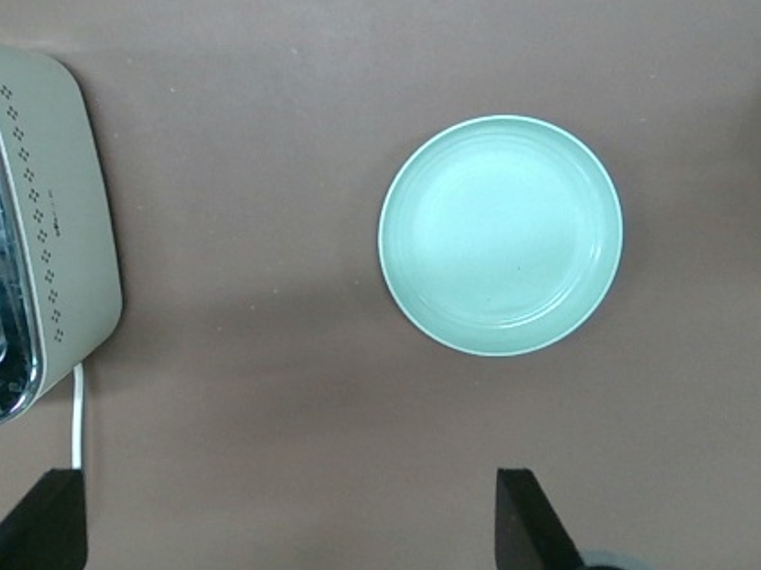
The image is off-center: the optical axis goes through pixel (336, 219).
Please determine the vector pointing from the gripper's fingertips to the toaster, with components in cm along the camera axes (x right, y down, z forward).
(-17.8, -4.5, 25.7)

